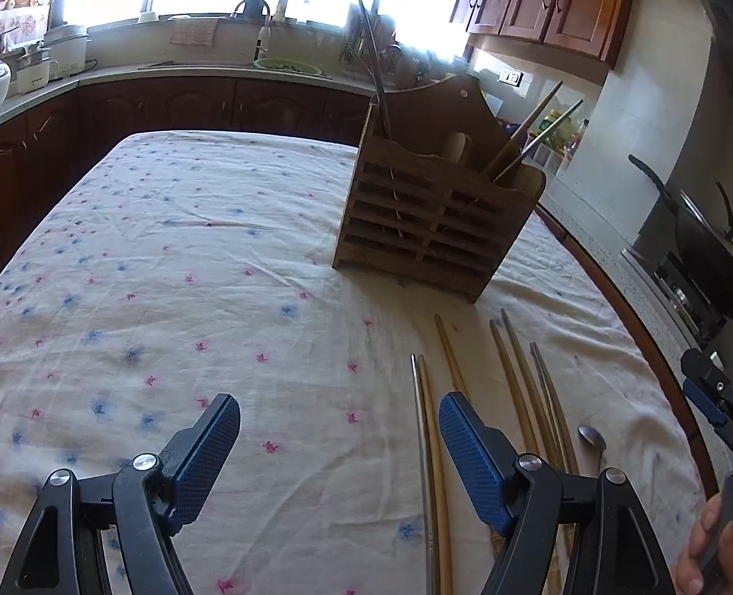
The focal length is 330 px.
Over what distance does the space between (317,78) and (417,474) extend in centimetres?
132.5

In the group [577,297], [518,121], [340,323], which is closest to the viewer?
[340,323]

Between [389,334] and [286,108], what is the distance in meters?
1.188

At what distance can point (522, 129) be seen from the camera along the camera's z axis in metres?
0.246

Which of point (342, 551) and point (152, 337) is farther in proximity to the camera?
point (152, 337)

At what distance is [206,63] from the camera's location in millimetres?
1164

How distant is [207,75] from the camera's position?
0.903m

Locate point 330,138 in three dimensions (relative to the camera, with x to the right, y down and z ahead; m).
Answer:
(-0.134, -0.653, 1.223)

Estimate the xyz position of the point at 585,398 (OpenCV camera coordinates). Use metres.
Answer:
(0.212, 0.093, 0.252)

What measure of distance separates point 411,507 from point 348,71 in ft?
5.643

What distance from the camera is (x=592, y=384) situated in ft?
0.888

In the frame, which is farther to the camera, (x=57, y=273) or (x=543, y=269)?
(x=543, y=269)

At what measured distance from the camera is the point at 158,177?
314 mm

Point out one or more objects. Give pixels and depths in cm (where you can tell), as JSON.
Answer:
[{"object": "cloth-covered table", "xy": [167, 282], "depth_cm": 20.7}, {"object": "slatted wooden utensil holder", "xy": [431, 228], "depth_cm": 25.3}, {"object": "dark wok", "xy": [713, 265]}]

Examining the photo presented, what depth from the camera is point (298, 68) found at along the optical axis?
112.3 centimetres

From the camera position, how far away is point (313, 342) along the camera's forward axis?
0.692 ft

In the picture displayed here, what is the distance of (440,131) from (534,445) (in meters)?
0.261

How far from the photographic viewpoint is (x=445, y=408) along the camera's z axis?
111 mm
